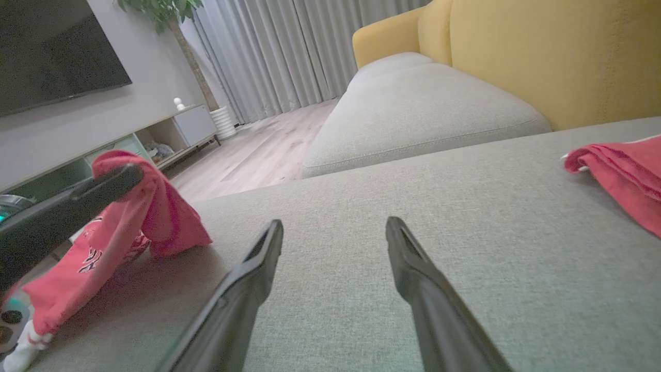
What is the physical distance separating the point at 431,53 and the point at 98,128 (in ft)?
8.772

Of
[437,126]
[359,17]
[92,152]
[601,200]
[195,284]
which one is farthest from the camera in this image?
[359,17]

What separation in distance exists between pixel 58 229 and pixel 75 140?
2.581 m

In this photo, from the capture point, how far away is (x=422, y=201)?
26.9 cm

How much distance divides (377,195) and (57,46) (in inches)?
110.77

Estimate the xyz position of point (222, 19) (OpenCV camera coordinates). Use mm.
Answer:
(-1415, -2447, 3248)

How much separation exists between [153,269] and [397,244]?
0.337 m

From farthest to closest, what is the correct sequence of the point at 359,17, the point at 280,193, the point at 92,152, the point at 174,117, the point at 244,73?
the point at 244,73
the point at 359,17
the point at 174,117
the point at 92,152
the point at 280,193

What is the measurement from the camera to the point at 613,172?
19.0 centimetres

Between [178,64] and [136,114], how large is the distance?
39.86 inches

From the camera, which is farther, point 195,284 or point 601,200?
point 195,284

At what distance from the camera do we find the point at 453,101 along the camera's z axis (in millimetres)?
623

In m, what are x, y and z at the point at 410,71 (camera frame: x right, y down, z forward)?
(0.379, -0.651, 1.210)

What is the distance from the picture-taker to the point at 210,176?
2.031m

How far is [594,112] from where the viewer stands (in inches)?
16.83

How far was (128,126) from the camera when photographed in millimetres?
2329

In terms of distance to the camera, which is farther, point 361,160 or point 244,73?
point 244,73

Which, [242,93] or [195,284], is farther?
[242,93]

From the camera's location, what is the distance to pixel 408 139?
1.810 feet

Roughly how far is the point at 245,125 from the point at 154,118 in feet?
4.504

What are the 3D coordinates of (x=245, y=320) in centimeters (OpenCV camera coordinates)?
(-2.4, 3.1, 7.0)

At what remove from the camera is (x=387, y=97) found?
82.9cm

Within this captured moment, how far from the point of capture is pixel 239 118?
3.938 metres
